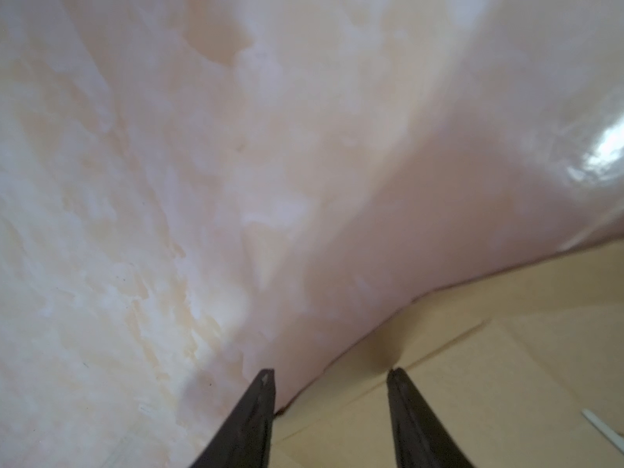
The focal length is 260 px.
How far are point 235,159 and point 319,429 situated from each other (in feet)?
0.467

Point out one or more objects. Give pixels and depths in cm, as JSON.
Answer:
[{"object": "cardboard", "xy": [526, 365], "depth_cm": 9.5}]

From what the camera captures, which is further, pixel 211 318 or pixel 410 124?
pixel 211 318

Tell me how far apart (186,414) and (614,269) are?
0.753 ft

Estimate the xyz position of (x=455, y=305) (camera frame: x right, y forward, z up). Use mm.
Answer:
(53, 93, -25)

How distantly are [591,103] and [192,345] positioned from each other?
17.9cm

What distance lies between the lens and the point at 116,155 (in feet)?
0.346

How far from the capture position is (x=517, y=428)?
0.359ft

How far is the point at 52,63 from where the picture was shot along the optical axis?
9.6 cm

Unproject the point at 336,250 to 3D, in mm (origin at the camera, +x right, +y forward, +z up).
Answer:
(9, 96, -6)

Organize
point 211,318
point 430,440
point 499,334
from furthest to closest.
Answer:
point 211,318, point 499,334, point 430,440

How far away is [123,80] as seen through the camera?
9.2 cm

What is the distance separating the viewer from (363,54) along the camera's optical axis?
69mm

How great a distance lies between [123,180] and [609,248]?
0.551 ft

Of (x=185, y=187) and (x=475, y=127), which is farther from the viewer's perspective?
(x=185, y=187)

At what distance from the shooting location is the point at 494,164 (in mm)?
71

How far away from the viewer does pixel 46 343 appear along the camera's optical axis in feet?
0.613

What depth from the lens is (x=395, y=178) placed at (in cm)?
8.0
